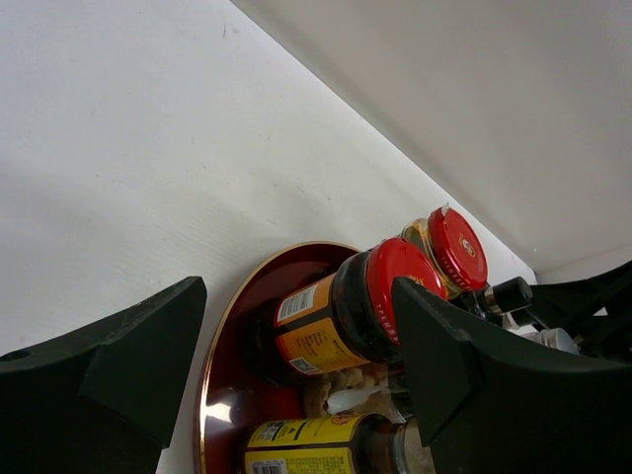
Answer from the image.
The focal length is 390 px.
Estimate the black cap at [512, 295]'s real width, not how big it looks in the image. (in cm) About 3 cm across.
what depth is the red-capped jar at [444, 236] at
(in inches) 10 in or so.
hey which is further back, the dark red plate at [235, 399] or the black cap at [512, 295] The more distant is the black cap.
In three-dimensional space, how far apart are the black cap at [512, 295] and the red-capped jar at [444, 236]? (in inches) 4 in
